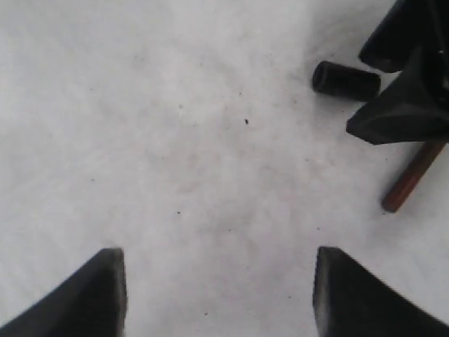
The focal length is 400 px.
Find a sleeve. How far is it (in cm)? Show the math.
Location: (345, 80)
Opposite edges: (342, 97), (349, 67)
Size in the image = sqrt((349 - 342)**2 + (97 - 67)**2) = 31 px
Real size ~ 1.6 cm
Depth = focal length * real size / size in the image = 400 * 1.6 / 31 = 20.6 cm
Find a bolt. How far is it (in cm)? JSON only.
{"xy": [412, 177], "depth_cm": 22.5}
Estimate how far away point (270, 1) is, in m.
0.23
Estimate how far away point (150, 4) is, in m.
0.22
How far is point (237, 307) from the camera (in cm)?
20.5
